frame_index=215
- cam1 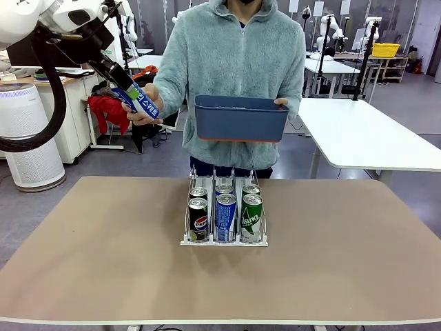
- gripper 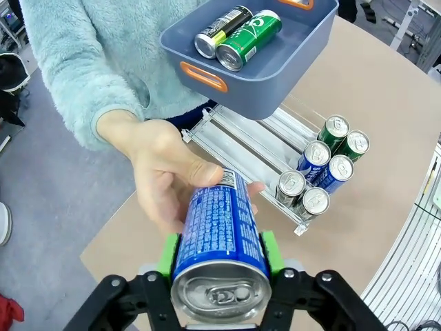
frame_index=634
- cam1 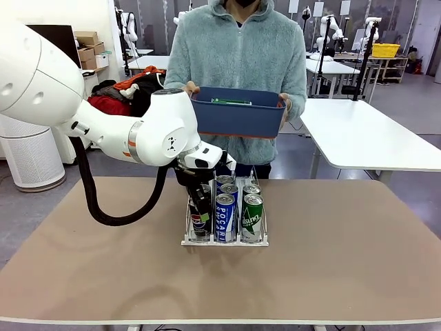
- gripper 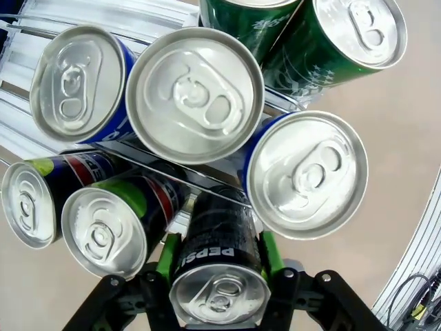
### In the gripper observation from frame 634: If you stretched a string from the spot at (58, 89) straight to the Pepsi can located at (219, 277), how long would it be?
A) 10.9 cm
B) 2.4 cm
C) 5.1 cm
A) 10.9 cm

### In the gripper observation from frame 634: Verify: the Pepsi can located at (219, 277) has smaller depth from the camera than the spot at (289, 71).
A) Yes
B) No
A) Yes

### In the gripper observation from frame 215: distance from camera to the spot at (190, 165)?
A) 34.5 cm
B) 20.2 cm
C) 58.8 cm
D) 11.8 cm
B) 20.2 cm

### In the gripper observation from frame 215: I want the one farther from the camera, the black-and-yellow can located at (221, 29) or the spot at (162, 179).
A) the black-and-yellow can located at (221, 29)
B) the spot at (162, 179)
A) the black-and-yellow can located at (221, 29)

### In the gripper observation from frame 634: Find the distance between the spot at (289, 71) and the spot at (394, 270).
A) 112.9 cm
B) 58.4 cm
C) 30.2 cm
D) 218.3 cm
C) 30.2 cm

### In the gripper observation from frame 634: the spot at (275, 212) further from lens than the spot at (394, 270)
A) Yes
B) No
B) No

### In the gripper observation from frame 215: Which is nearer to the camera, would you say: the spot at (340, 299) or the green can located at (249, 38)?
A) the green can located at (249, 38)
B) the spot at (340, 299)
B) the spot at (340, 299)

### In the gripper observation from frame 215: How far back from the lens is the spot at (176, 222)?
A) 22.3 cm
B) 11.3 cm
A) 22.3 cm

